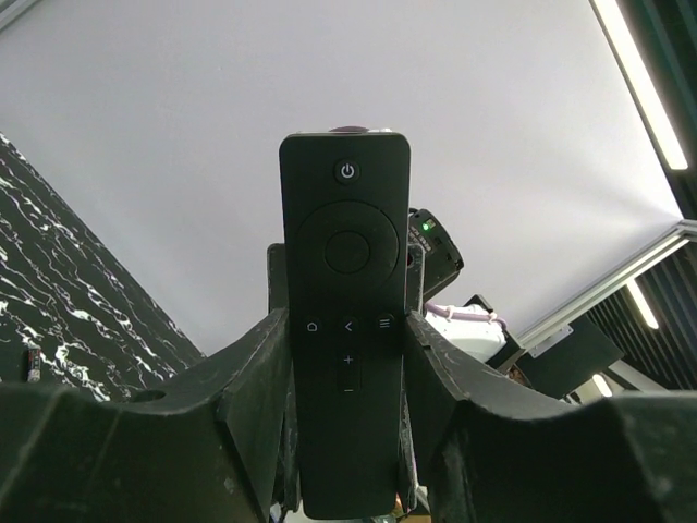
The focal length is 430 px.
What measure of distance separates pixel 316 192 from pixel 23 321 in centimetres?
49.5

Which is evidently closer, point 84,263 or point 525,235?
point 84,263

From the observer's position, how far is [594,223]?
0.861m

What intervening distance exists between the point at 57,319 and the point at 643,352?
3204 mm

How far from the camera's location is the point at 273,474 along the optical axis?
125 millimetres

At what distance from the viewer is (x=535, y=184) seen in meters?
0.829

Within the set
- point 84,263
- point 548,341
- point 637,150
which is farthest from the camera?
point 548,341

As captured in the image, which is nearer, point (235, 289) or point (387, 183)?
point (387, 183)

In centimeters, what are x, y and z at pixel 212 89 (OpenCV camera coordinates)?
(-23.9, -30.6, 73.5)

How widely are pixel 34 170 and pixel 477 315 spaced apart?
0.706 metres

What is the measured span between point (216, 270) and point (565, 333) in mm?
787

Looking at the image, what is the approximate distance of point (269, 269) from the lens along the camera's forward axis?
0.220 metres

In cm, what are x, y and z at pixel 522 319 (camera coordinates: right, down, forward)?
(36.5, 11.5, 89.9)

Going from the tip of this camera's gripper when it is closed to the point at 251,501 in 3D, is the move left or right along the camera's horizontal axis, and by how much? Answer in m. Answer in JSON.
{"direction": "left", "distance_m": 0.021}

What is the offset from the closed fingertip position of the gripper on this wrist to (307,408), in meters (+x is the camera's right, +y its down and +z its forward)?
(-0.013, 0.032, 0.002)

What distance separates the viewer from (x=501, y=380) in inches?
3.44

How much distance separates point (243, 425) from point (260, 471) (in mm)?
26

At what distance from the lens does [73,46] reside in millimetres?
698

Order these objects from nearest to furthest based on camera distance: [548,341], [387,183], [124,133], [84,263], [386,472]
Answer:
[387,183]
[386,472]
[84,263]
[124,133]
[548,341]

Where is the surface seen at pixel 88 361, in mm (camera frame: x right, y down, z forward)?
(-319, 117, 512)

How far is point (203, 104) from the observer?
29.09 inches

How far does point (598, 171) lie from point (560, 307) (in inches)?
11.31

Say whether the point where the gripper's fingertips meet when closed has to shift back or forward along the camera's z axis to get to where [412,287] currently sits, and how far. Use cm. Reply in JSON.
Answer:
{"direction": "forward", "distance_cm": 6.8}

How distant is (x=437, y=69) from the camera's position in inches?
29.80

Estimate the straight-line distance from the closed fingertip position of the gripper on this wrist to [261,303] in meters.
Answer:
0.709

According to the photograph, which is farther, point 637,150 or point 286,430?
point 637,150

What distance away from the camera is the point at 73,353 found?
49.8 centimetres
